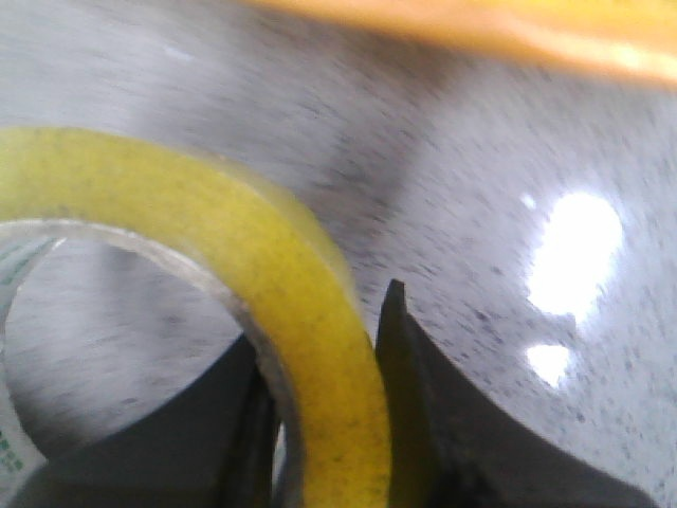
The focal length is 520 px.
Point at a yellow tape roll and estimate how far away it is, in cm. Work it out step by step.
Position in the image: (217, 214)
Edges: (61, 129), (388, 437)
Span in pixels = sqrt((388 - 61)^2 + (437 - 129)^2) = 449 px
Actual span ≈ 7.6 cm
Depth = focal length * actual span / span in pixels = 520 * 7.6 / 449 = 8.8 cm
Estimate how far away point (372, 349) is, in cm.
9.4
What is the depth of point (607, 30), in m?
0.118
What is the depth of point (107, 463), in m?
0.062
